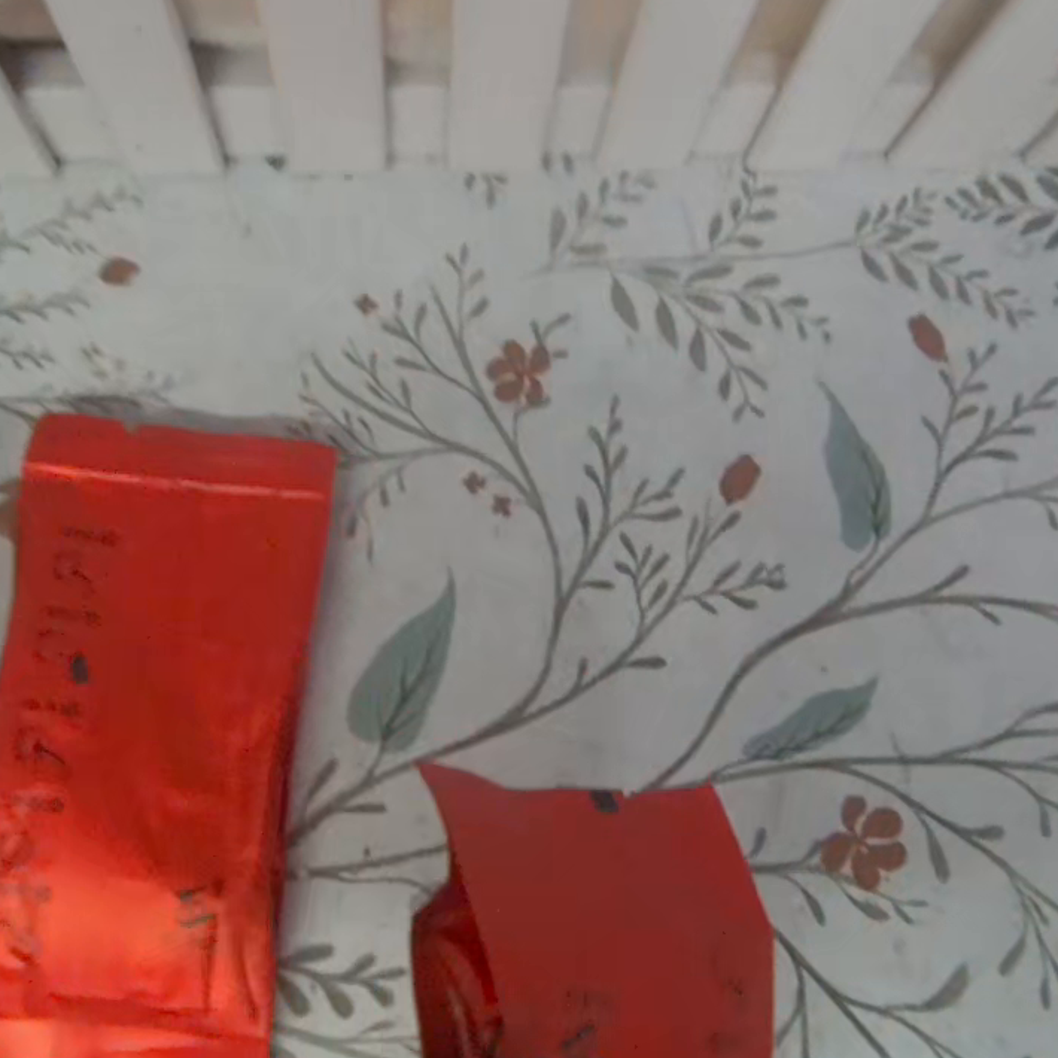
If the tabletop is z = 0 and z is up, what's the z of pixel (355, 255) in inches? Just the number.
0.0
